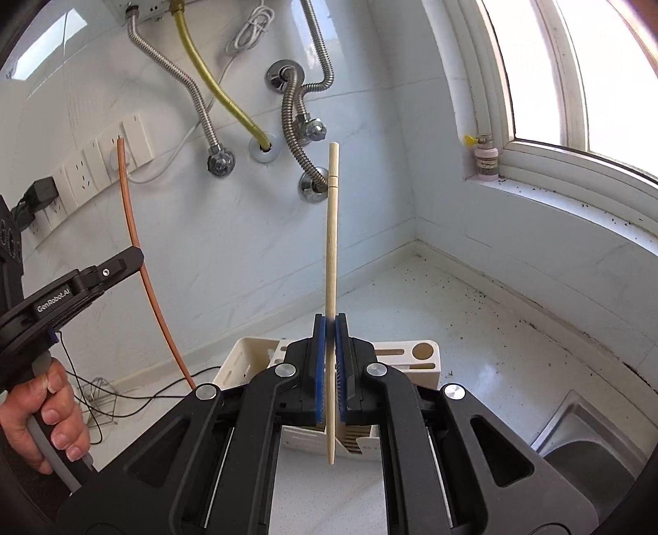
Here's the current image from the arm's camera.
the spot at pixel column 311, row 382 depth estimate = 8 centimeters
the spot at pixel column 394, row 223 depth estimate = 55 centimeters
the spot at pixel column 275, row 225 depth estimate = 45 centimeters
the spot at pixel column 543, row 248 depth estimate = 28 centimeters
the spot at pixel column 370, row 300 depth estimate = 52 centimeters
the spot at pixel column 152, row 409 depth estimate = 37 centimeters
